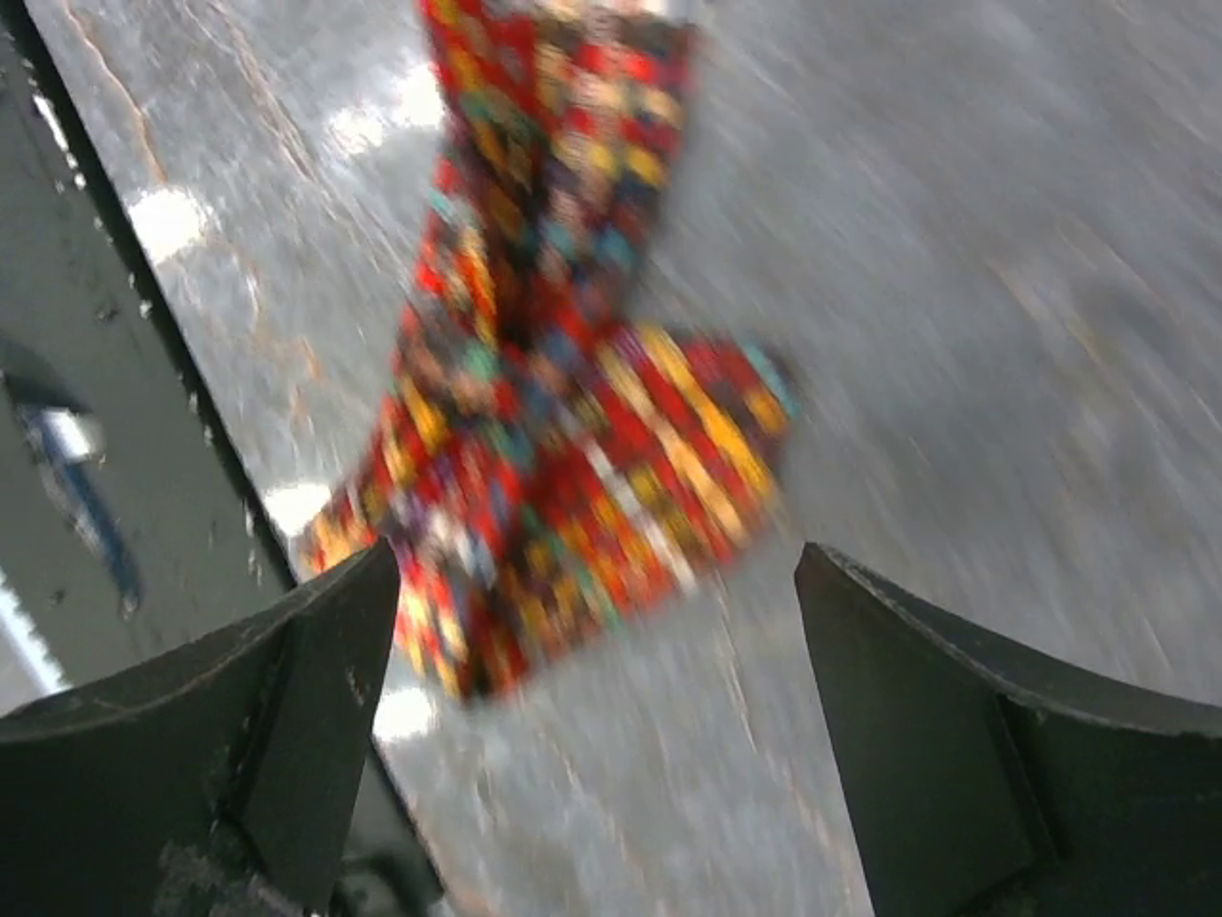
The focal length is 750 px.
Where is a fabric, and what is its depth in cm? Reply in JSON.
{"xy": [566, 459], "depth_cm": 22.1}
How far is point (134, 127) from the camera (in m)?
0.220
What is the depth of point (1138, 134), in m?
0.173
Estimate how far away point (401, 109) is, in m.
0.204
